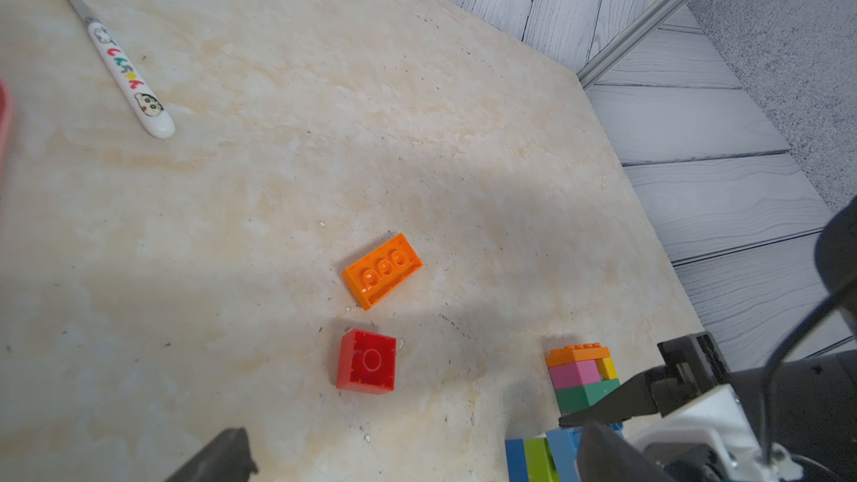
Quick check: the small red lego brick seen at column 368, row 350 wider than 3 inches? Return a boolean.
false
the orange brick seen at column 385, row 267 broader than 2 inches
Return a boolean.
false
